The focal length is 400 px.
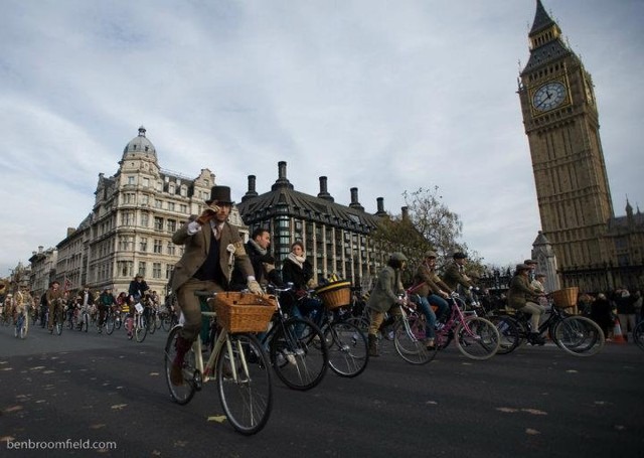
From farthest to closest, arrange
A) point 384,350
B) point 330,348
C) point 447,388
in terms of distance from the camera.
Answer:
1. point 384,350
2. point 330,348
3. point 447,388

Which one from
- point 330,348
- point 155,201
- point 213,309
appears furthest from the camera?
point 155,201

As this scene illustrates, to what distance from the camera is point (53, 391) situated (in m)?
5.18

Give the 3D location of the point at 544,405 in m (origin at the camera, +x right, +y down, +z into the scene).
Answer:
(2.23, 1.76, 3.96)

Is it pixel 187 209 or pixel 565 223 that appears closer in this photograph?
pixel 187 209

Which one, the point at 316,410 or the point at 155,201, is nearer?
the point at 316,410

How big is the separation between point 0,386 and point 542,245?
131 ft

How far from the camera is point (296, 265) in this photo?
687 cm

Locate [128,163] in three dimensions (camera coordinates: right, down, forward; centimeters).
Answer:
(-2771, -936, 5672)

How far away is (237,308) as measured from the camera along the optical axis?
3.36 m

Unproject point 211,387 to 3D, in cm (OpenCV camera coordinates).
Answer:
(-140, 201, 504)

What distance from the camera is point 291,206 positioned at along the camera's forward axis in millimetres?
70250

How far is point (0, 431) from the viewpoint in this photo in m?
3.58

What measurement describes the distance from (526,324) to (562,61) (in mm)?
86021

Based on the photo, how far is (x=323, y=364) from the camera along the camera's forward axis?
4758mm

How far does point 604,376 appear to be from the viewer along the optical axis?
17.4ft

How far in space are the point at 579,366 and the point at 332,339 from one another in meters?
3.84

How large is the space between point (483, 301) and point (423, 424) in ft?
42.4

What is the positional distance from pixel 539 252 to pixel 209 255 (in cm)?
3875

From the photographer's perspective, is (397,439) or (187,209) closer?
(397,439)

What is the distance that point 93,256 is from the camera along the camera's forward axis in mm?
64750

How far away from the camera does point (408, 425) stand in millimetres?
3438

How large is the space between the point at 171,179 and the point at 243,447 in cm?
6404
